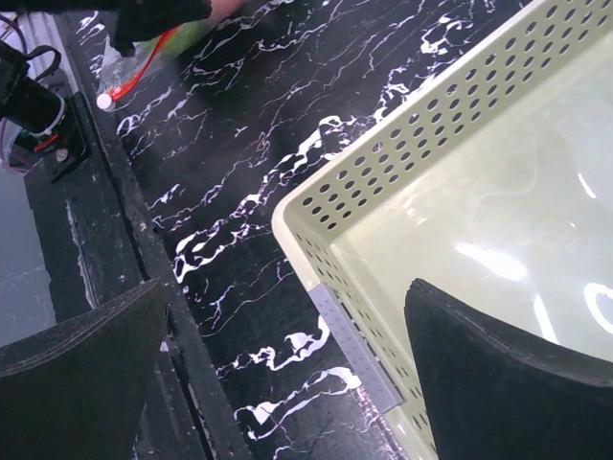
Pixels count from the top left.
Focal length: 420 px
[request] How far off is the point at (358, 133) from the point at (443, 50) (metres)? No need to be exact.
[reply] Approx. 0.10 metres.
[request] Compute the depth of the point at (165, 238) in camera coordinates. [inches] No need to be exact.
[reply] Approx. 17 inches.
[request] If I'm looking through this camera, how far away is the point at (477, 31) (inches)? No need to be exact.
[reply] Approx. 14 inches.
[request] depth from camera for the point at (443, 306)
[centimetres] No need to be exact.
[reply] Approx. 11 centimetres.
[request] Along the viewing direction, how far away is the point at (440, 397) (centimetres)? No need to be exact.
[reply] Approx. 12 centimetres.
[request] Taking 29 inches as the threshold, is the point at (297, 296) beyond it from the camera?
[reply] No.
